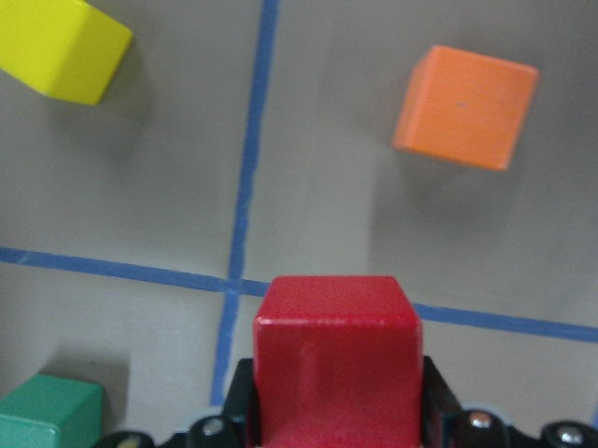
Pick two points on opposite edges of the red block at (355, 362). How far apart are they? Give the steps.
True size ~ 5.0 cm
Edges: (254, 362), (421, 362)
Size in pixels = 421 - 254 = 167 px
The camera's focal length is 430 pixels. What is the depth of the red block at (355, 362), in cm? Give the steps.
Depth = focal length * true size / size in pixels = 430 * 5.0 / 167 = 12.9 cm
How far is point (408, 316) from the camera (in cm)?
12.8
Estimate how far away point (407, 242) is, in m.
0.263
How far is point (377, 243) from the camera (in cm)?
26.4
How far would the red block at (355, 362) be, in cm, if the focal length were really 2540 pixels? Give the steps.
Depth = focal length * true size / size in pixels = 2540 * 5.0 / 167 = 76.0 cm
